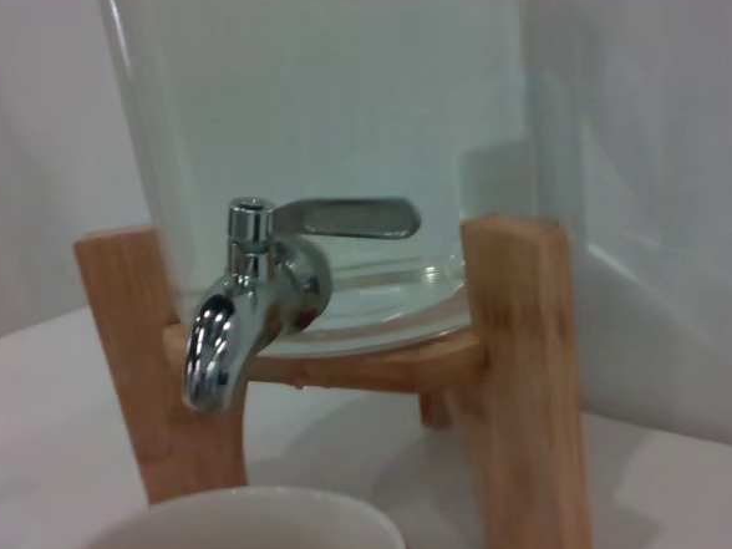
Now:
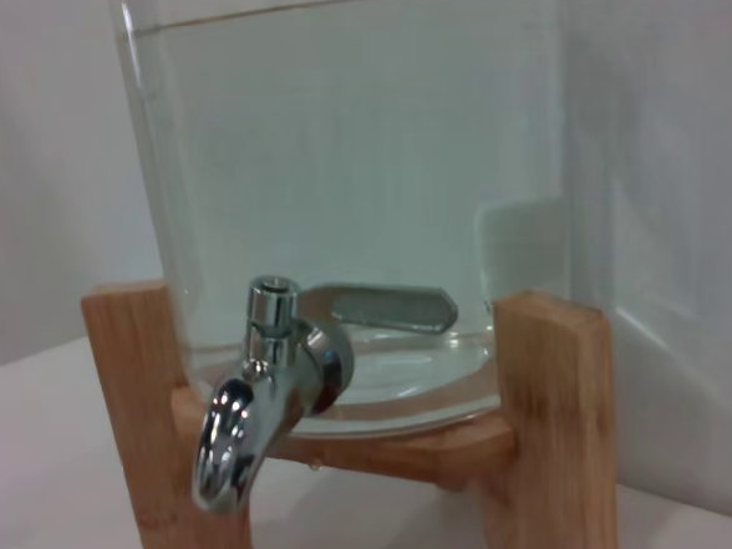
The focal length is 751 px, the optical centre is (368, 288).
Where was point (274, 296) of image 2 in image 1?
[252, 214]
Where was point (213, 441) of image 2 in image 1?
[198, 353]
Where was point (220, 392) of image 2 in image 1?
[204, 308]
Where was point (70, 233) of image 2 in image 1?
[62, 208]
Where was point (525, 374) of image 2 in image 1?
[491, 287]
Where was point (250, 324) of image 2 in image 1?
[231, 242]
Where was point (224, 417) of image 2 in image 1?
[208, 331]
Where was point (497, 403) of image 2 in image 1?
[468, 321]
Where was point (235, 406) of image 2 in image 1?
[218, 319]
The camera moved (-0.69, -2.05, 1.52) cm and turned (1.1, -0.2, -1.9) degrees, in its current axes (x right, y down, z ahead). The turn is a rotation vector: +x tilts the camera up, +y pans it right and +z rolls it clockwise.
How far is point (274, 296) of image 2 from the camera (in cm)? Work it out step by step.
Match in image 1: (252, 214)
Lens distortion: small
Corrected for the turn = (252, 214) rotated by (-1.1, 0.2, 1.9) degrees = (257, 225)
Shift in y = 225 - 296 = -71 px
Pixels from centre = 225 - 288 = -63 px
Depth = (focal length * move down - pixels from centre * move ahead) / shift = (751 * (-2.05) - (-63) * 1.52) / (-71) = (-1539.55 - (-95.76)) / (-71) = -1443.79 / (-71) = 20.3 cm
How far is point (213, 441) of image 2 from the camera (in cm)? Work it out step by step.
Match in image 1: (198, 353)
Lens distortion: small
Corrected for the turn = (198, 353) rotated by (-1.1, 0.2, 1.9) degrees = (198, 362)
Shift in y = 362 - 441 = -79 px
Pixels from centre = 362 - 288 = 74 px
Depth = (focal length * move down - pixels from centre * move ahead) / shift = (751 * (-2.05) - 74 * 1.52) / (-79) = (-1539.55 - 112.48) / (-79) = -1652.03 / (-79) = 20.9 cm
